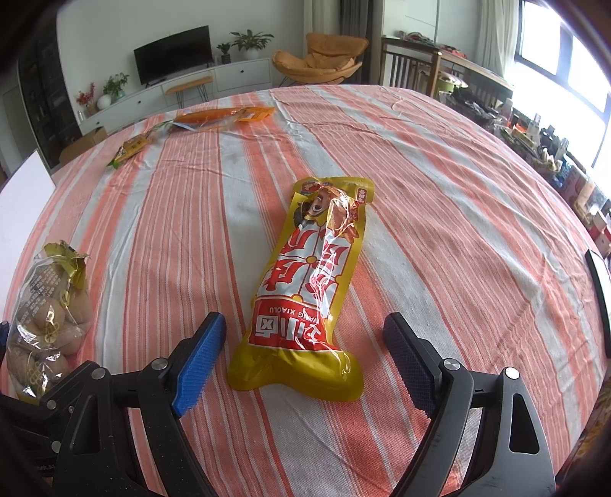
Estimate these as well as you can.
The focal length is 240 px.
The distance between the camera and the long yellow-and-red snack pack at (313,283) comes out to 4 inches.
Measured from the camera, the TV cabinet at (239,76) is 78 inches away.
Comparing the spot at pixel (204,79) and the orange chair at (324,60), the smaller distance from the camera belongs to the orange chair at (324,60).
